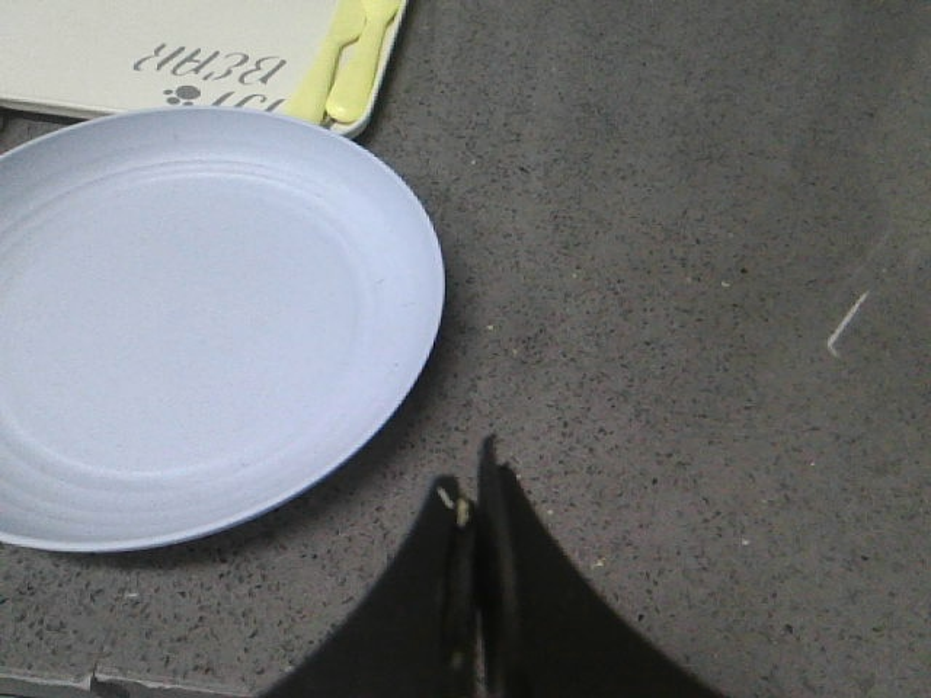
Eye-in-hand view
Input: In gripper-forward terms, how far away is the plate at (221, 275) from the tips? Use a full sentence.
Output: The plate at (221, 275) lies ahead of the gripper tips, along the gripper axis, by 0.218 m.
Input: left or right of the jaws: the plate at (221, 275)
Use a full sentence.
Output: To center on the plate at (221, 275), the arm must translate left.
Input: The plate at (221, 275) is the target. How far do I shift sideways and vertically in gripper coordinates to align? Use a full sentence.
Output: Aligning the claw with the plate at (221, 275) in gripper coordinates takes 0.114 m to the left and 0.020 m down.
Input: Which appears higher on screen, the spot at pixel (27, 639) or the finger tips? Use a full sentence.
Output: The finger tips are higher in the picture.
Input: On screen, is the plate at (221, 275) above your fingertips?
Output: Yes.
